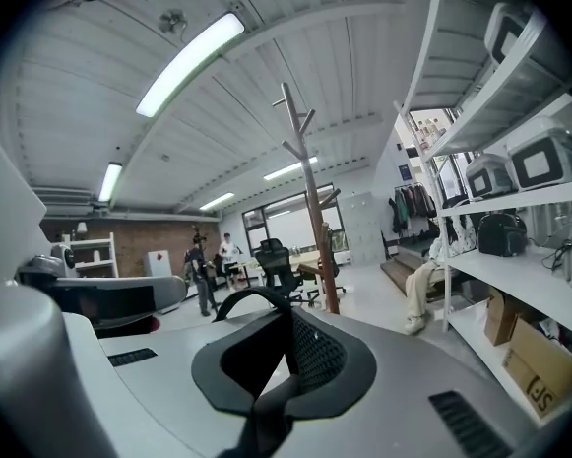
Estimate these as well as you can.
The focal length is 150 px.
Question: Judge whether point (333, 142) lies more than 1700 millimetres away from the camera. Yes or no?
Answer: yes

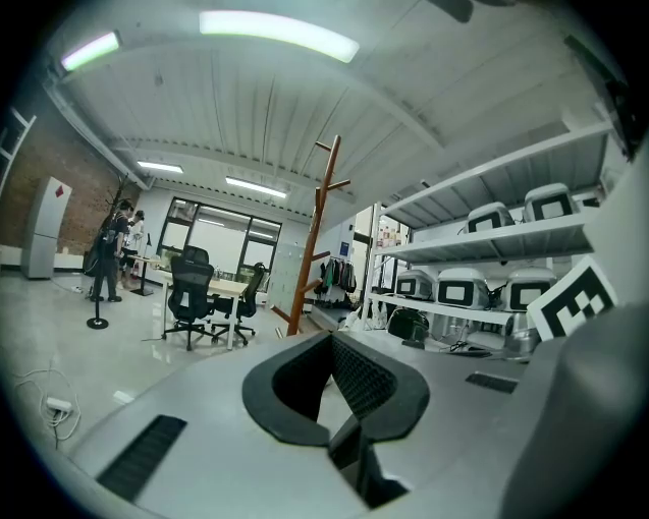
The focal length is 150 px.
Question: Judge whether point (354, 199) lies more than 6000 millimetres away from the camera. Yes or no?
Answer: no

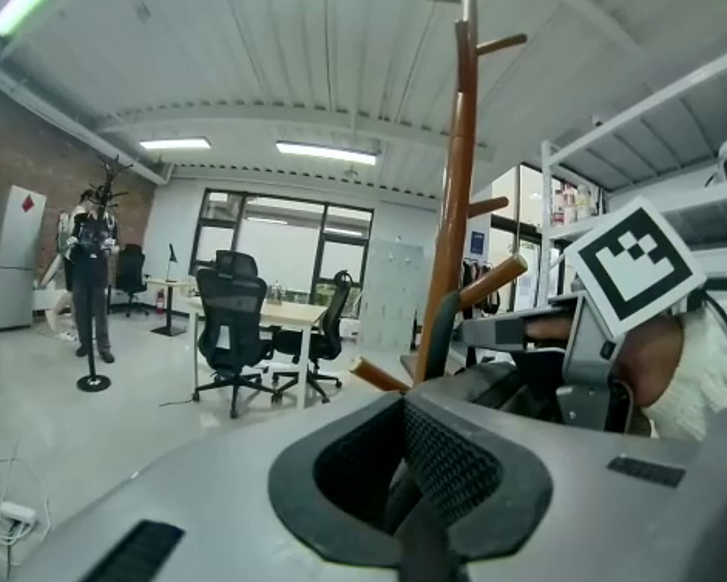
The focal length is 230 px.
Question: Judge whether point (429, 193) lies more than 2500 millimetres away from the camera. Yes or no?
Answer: yes

